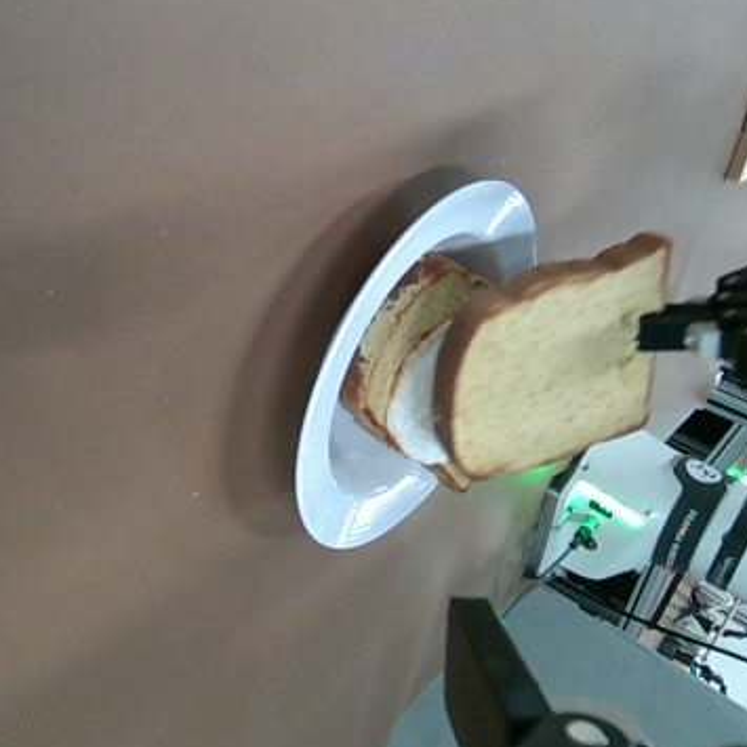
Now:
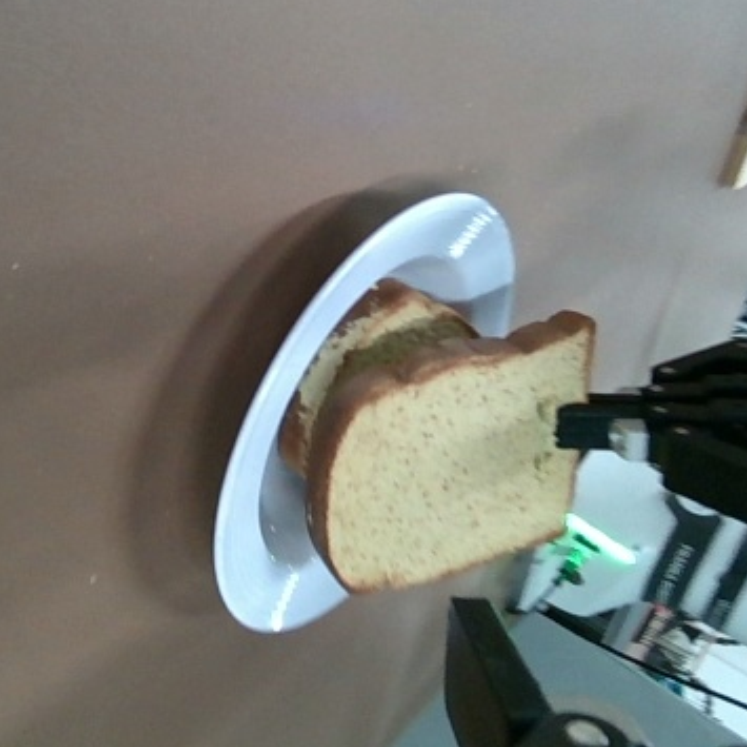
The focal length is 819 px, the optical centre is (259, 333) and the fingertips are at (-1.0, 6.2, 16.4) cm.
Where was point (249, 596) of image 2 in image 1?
[320, 516]
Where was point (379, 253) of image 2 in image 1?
[429, 228]
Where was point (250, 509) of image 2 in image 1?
[323, 443]
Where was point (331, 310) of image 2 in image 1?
[391, 274]
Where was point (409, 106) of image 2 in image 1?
[450, 109]
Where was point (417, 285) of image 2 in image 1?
[455, 258]
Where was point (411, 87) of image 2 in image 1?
[452, 93]
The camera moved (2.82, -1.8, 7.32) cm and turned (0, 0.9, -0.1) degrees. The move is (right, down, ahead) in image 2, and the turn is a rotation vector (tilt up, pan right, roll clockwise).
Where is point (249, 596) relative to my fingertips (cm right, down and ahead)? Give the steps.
Same point in image 1: (320, 516)
Lens distortion: small
Corrected for the turn = (320, 516) rotated by (0, -0.9, 0.1) degrees = (307, 516)
Shift in y = 516 - 596 = -80 px
Pixels from centre = 516 - 333 = 183 px
Depth = (focal length * move down - pixels from centre * move ahead) / shift = (819 * (-1.8) - 183 * 7.32) / (-80) = (-1474.2 - 1339.56) / (-80) = -2813.76 / (-80) = 35.2 cm
Right of the camera = (x - centre x) * depth / focal length = (249 - 259) * 35.2 / 819 = -0.4 cm
Down from the camera = (y - centre y) * depth / focal length = (596 - 333) * 35.2 / 819 = 11.3 cm
Offset = (right, down, depth) - fingertips = (-0.4, 11.3, 35.2) - (-1.0, 6.2, 16.4) = (0.6, 5.1, 18.8) cm
Would closing now pinch that exact spot? no
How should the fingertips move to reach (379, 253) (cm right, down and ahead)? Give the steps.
Same point in image 1: (429, 228)
Lens distortion: small
Corrected for the turn = (429, 228) rotated by (0, -0.9, 0.1) degrees = (416, 229)
Shift in x = 416 - 379 = 37 px
Pixels from centre = 416 - 259 = 157 px
Depth = (focal length * move right - pixels from centre * move ahead) / shift = (819 * 2.82 - 157 * 7.32) / 37 = (2309.58 - 1149.24) / 37 = 1160.34 / 37 = 31.4 cm
Right of the camera = (x - centre x) * depth / focal length = (379 - 259) * 31.4 / 819 = 4.6 cm
Down from the camera = (y - centre y) * depth / focal length = (253 - 333) * 31.4 / 819 = -3.1 cm
Offset = (right, down, depth) - fingertips = (4.6, -3.1, 31.4) - (-1.0, 6.2, 16.4) = (5.6, -9.3, 15.0) cm
Would closing now pinch that exact spot? no
